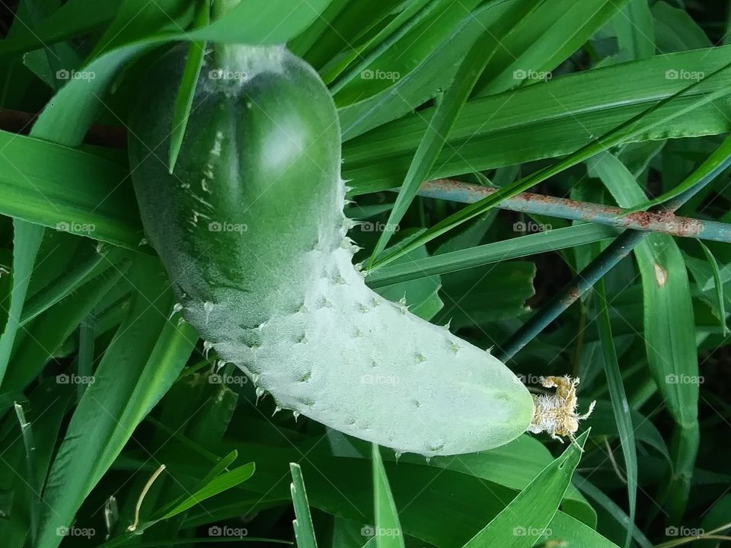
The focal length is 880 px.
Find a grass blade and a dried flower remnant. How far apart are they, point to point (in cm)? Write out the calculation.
Grass blade: pixel (491, 253), depth ≈ 23.6 cm
Dried flower remnant: pixel (558, 409), depth ≈ 24.3 cm
Gap in the image plane ≈ 4.8 cm
Depth gap = 24.3 - 23.6 = 0.7 cm
Straight-line distance = sqrt(gap in the image plane^2 + depth gap^2) = sqrt(4.8^2 + 0.7^2) = 4.9 cm
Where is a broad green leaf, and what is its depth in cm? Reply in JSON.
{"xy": [664, 329], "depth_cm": 27.3}
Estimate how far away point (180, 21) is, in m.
0.159
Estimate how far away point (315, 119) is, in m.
0.162
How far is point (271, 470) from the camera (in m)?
0.257
